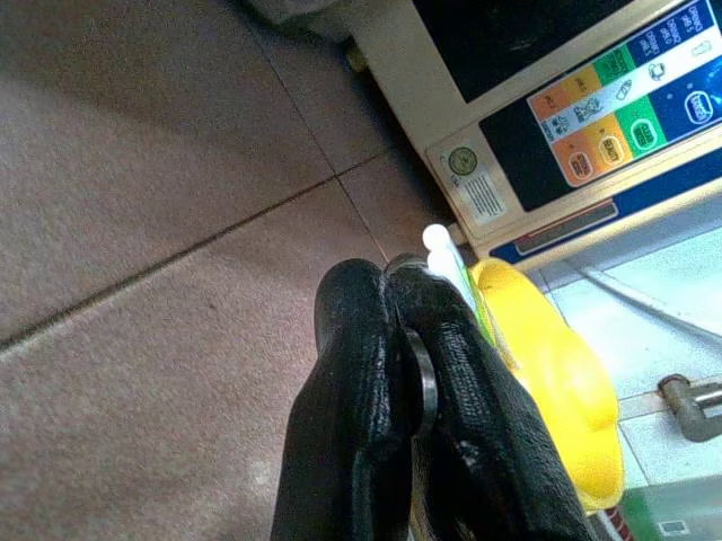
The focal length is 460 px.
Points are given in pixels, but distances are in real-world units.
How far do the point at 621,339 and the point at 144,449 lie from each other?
51.6 cm

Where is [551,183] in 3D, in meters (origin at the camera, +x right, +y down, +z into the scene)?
(0.119, -0.055, 0.293)

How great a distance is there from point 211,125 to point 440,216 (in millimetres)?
208

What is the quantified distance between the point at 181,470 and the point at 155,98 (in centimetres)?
11.1

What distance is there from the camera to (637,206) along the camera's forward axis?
0.29 meters

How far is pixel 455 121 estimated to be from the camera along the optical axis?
11.47 inches

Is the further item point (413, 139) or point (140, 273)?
point (413, 139)

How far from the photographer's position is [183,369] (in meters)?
0.11

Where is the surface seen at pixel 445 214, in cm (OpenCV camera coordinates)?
(5.9, -4.0, 34.1)

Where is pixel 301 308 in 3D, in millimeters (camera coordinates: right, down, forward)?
(-23, 14, 163)

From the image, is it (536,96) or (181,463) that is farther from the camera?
(536,96)

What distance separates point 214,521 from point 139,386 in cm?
3.5

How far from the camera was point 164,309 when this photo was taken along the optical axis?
0.12 metres

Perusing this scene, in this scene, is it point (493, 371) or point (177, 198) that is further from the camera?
point (177, 198)

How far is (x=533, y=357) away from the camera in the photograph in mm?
212

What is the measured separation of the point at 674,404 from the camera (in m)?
0.48

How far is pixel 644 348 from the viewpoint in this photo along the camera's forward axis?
1.616 feet

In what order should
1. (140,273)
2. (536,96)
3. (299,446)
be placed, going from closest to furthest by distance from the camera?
(299,446) < (140,273) < (536,96)

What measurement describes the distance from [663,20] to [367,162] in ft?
0.57

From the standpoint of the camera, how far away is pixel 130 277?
0.363 feet

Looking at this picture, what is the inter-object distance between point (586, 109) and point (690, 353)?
354 mm

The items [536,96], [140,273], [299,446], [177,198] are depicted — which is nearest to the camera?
[299,446]

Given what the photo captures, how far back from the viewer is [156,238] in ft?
0.40
